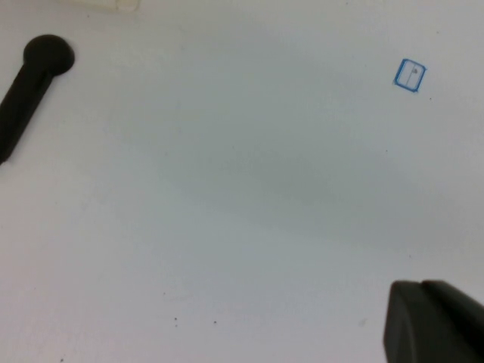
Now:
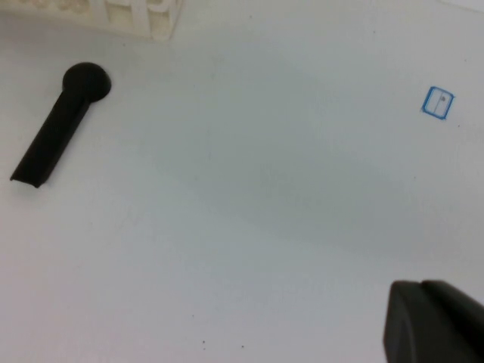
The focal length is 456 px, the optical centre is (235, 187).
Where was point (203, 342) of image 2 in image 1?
[175, 319]
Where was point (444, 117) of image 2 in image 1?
[416, 90]
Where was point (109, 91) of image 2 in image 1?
[72, 64]
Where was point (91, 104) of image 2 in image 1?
[54, 78]
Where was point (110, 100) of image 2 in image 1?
[73, 73]
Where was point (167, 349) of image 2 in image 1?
[138, 326]
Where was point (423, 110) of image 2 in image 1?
[395, 82]
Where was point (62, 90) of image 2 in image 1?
[23, 63]
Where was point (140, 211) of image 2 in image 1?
[108, 188]
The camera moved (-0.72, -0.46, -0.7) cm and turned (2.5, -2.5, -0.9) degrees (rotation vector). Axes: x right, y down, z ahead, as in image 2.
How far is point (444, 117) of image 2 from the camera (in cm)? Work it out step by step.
Match in image 1: (416, 90)
Lens distortion: small
Corrected for the turn = (416, 90) rotated by (-2.5, 2.5, 0.9) degrees = (439, 112)
Shift in x = 439 - 444 = -5 px, too small to triangulate
Estimated depth ~ 47.7 cm
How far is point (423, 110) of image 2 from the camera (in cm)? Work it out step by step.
Match in image 1: (395, 82)
Lens distortion: small
Corrected for the turn = (395, 82) rotated by (-2.5, 2.5, 0.9) degrees = (418, 104)
Shift in y = 104 - 110 = -6 px, too small to triangulate
Estimated depth ~ 47.9 cm
